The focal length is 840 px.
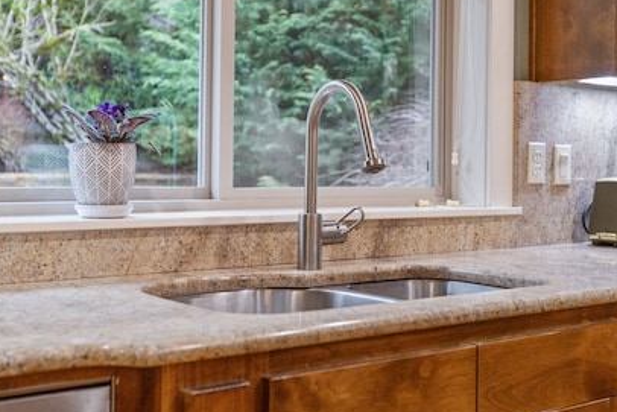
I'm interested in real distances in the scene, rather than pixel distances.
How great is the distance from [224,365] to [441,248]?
1.11m

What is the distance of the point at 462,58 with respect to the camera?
2311 mm

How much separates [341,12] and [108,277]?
959 mm

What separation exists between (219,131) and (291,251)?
0.32 m

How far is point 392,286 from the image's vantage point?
73.3 inches

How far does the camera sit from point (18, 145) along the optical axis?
1734 millimetres

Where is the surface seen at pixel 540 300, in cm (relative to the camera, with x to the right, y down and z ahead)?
(40, 16, 144)

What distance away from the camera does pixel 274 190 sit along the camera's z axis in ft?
6.69

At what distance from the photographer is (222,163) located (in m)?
1.95

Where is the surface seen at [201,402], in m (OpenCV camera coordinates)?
(-0.14, 0.25, 1.10)

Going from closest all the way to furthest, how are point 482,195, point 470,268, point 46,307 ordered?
point 46,307
point 470,268
point 482,195

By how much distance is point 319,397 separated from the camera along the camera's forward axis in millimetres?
1194

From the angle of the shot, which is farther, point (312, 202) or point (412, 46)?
point (412, 46)

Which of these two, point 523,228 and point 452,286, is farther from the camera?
point 523,228

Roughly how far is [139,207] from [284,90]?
486 millimetres

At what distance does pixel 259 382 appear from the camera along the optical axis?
3.78ft

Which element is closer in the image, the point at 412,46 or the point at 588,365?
the point at 588,365

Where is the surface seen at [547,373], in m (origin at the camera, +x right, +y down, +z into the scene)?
(0.42, 0.30, 1.47)

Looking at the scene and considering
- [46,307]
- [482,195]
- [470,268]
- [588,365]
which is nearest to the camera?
[46,307]

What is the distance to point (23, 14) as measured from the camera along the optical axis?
1720 millimetres

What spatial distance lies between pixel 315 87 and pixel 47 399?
126cm

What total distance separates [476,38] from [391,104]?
0.97ft

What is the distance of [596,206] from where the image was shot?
236cm
